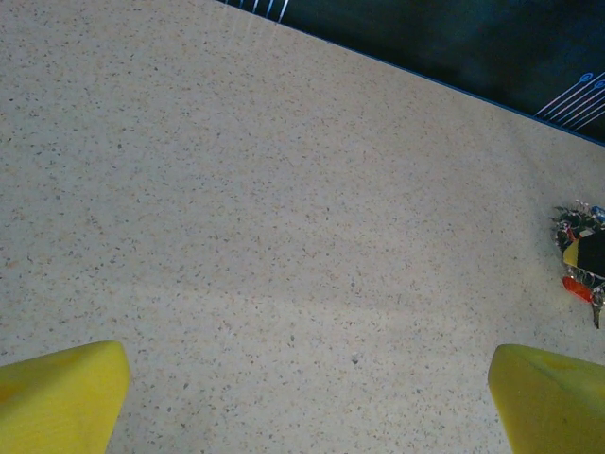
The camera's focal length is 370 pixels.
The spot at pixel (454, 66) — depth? I'd say 58 cm.
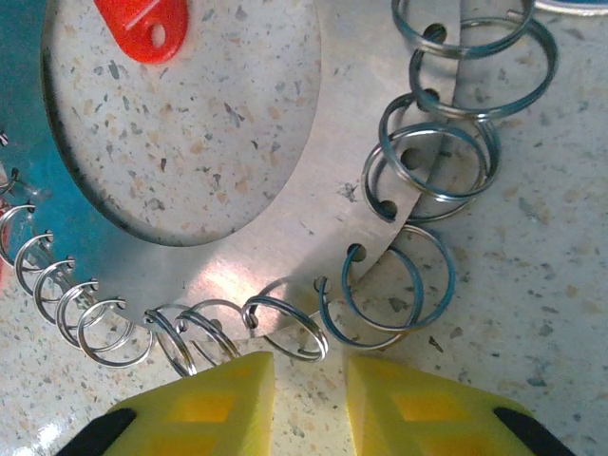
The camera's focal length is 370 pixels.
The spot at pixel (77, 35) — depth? I'd say 10 cm.
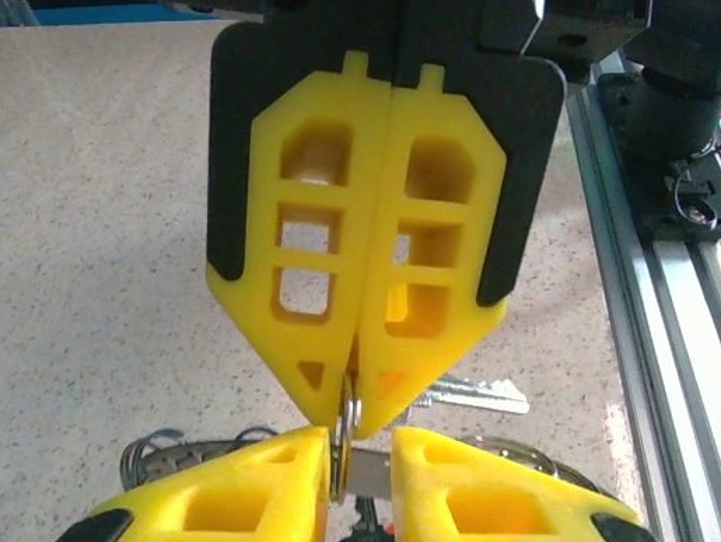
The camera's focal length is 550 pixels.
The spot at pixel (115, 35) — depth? I'd say 65 cm.
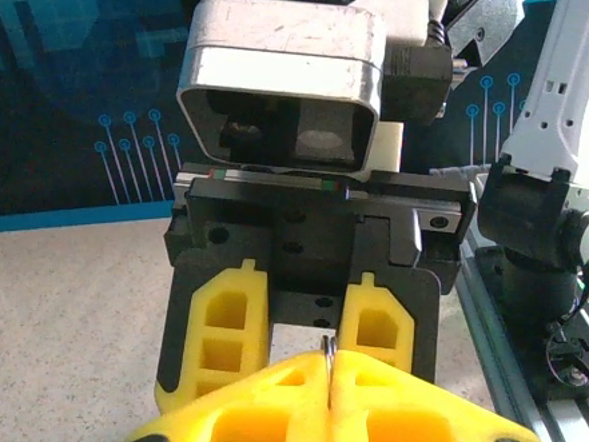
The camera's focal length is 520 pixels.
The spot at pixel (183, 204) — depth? I'd say 18 cm.
